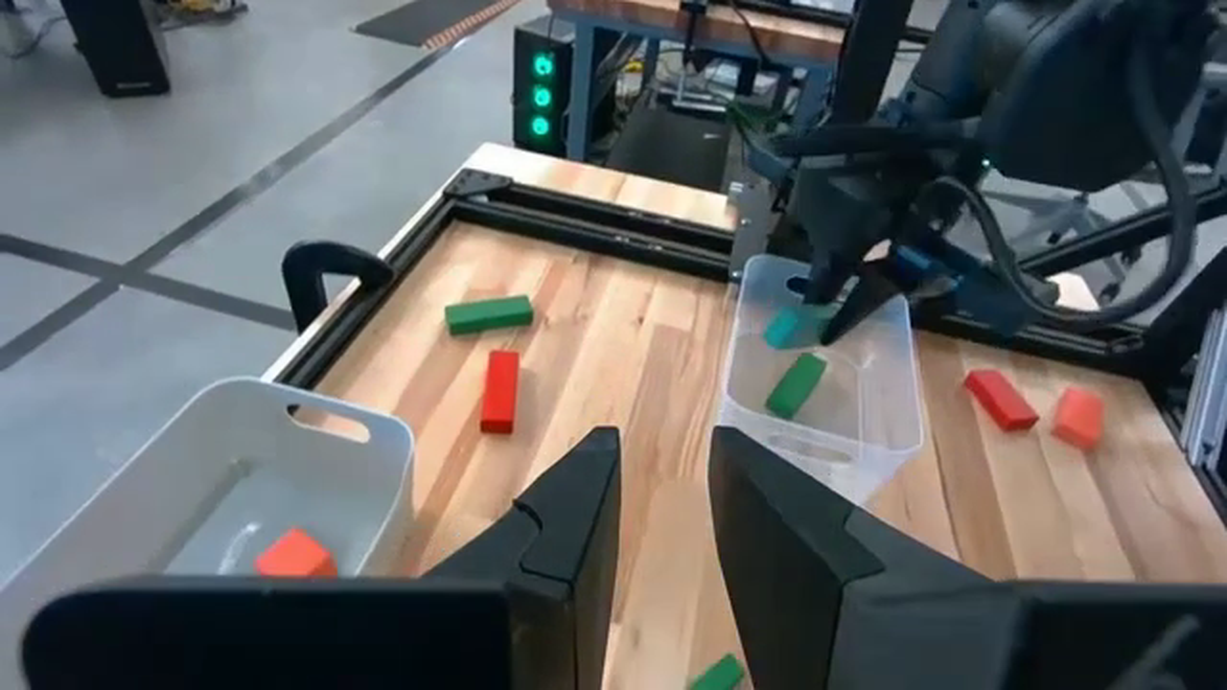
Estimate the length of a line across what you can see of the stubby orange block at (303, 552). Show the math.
True span ≈ 3.6 cm
Edge pixels: (263, 552), (328, 552)
Span in the image = 328 − 263 = 65 px
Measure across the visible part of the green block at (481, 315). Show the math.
True span ≈ 7.4 cm
Edge pixels: (448, 321), (531, 308)
Span in the image = √((531 − 448)² + (321 − 308)²) = 84 px
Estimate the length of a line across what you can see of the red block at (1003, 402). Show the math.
True span ≈ 6.5 cm
Edge pixels: (975, 370), (1025, 428)
Span in the image = √((1025 − 975)² + (428 − 370)²) = 77 px
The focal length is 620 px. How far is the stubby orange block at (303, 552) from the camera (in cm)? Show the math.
Distance from the camera = focal length × true span / span in the image = 620 × 3.6 / 65 = 34.3 cm
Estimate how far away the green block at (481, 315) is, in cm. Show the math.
Distance from the camera = focal length × true span / span in the image = 620 × 7.4 / 84 = 54.6 cm
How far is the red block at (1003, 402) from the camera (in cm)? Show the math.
Distance from the camera = focal length × true span / span in the image = 620 × 6.5 / 77 = 52.3 cm
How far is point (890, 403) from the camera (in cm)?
49.0
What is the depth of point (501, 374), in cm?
50.0
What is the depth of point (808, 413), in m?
0.522
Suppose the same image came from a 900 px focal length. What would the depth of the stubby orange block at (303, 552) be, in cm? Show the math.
Distance from the camera = focal length × true span / span in the image = 900 × 3.6 / 65 = 49.8 cm
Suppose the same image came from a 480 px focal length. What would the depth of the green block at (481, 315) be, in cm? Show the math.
Distance from the camera = focal length × true span / span in the image = 480 × 7.4 / 84 = 42.3 cm
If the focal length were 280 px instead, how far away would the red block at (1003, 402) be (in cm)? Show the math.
Distance from the camera = focal length × true span / span in the image = 280 × 6.5 / 77 = 23.6 cm
